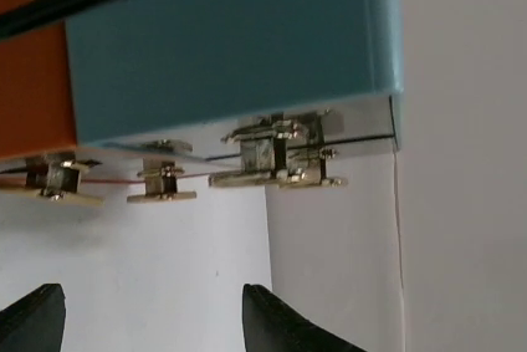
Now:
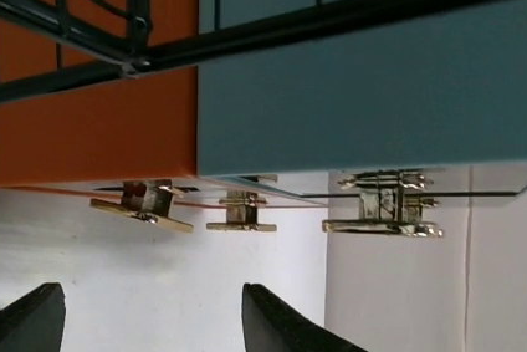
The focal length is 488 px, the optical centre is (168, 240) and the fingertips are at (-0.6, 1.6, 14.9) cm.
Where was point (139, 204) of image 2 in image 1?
[44, 183]
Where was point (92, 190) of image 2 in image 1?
out of view
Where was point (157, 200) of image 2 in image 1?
[64, 178]
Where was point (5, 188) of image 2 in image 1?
out of view
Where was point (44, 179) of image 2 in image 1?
out of view
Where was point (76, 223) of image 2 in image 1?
out of view
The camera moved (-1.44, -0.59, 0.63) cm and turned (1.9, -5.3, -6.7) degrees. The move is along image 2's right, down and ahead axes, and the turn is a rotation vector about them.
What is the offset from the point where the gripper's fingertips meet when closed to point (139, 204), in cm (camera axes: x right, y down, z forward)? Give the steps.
In image 1: (44, 183)
Lens distortion: small
Without the rotation = (44, 183) rotated by (-1.9, 5.3, 6.7) degrees = (98, 189)
Disparity in x = 98 - 139 = -41 px
Pixels from centre = 98 - 168 = -70 px
Depth = (focal length * move right - pixels from centre * move ahead) / disparity = (488 * (-1.44) - (-70) * 0.63) / (-41) = (-702.72 - (-44.1)) / (-41) = -658.62 / (-41) = 16.1 cm
Right of the camera = (x - centre x) * depth / focal length = (139 - 168) * 16.1 / 488 = -1.0 cm
Down from the camera = (y - centre y) * depth / focal length = (204 - 240) * 16.1 / 488 = -1.2 cm
Offset = (right, down, depth) - fingertips = (-1.0, -1.2, 16.1) - (-0.6, 1.6, 14.9) = (-0.4, -2.8, 1.2) cm
Would closing now pinch that exact spot? no
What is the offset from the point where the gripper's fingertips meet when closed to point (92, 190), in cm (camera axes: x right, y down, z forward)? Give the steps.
In image 1: out of view, so can't triangulate
Estimated depth ≈ 16.3 cm
Right of the camera = (x - centre x) * depth / focal length = (92 - 168) * 16.3 / 488 = -2.5 cm
Down from the camera = (y - centre y) * depth / focal length = (190 - 240) * 16.3 / 488 = -1.7 cm
Offset = (right, down, depth) - fingertips = (-2.5, -1.7, 16.3) - (-0.6, 1.6, 14.9) = (-1.9, -3.3, 1.4) cm
Would closing now pinch that exact spot? no
